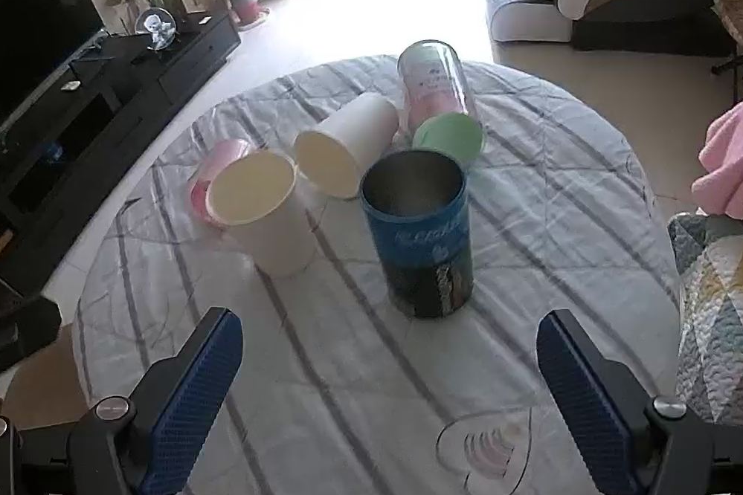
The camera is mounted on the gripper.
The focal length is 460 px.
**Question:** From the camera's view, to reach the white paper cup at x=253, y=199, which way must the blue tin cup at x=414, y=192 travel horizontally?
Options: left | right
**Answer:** left

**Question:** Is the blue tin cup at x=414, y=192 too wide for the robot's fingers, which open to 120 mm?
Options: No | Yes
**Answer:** No

